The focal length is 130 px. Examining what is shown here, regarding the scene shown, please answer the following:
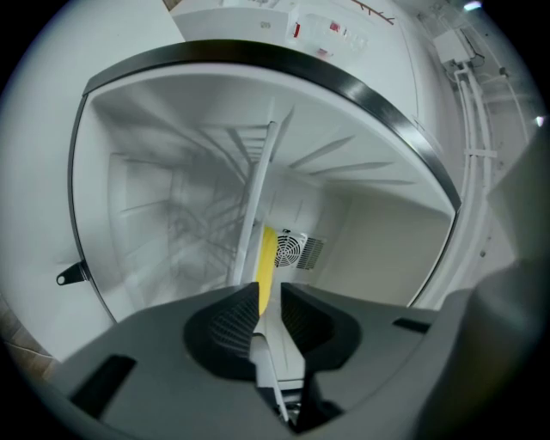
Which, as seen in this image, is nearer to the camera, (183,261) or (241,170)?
(241,170)

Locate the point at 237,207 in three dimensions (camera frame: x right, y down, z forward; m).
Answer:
(-0.078, -0.026, 0.265)

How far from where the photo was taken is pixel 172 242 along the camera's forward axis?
0.244 m

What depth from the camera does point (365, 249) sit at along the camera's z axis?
0.723ft

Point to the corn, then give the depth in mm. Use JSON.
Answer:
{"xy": [266, 257], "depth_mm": 198}

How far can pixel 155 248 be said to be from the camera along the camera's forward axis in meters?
0.192

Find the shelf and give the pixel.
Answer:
(257, 198)

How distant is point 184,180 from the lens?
0.755ft

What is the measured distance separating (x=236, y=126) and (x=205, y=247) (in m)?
0.271

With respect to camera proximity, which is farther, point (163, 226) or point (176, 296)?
point (176, 296)

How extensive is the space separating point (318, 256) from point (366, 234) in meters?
0.132

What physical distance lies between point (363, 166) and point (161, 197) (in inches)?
11.51

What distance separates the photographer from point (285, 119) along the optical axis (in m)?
0.072

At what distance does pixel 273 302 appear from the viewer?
0.340 metres

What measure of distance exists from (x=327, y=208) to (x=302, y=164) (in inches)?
5.75

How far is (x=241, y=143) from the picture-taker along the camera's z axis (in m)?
0.144

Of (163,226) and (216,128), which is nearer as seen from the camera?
(216,128)

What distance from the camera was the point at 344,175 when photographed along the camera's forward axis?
15.8cm

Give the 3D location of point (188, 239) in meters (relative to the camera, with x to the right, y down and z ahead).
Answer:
(-0.204, 0.046, 0.273)
